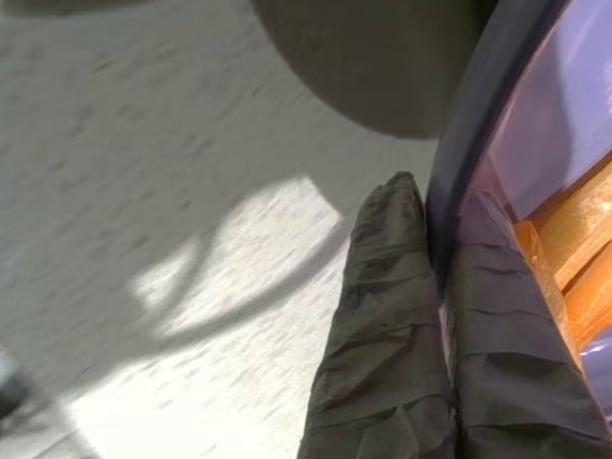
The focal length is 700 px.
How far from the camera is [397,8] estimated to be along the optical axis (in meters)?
0.208

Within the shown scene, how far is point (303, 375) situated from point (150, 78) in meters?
0.136

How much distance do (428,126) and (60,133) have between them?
122mm

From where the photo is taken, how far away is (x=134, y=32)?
169 millimetres

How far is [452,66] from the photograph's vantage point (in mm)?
231

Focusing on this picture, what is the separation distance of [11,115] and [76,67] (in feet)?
0.059

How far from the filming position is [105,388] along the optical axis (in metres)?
0.216

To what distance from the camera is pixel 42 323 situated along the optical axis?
0.193 metres

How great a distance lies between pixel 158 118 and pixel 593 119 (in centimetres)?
10.7

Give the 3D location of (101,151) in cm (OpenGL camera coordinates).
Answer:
(-5.0, 1.9, -17.9)

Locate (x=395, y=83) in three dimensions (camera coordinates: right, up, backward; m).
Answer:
(0.029, 0.046, -0.222)

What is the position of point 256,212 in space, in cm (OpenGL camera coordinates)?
(-1.5, 0.5, -21.7)

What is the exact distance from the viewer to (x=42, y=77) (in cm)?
16.3

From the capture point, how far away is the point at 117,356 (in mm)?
213

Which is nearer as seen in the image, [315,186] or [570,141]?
[570,141]

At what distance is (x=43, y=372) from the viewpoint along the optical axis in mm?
200

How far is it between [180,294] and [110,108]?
0.064 meters

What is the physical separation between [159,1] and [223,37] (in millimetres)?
20

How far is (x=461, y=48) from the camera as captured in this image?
22.9cm
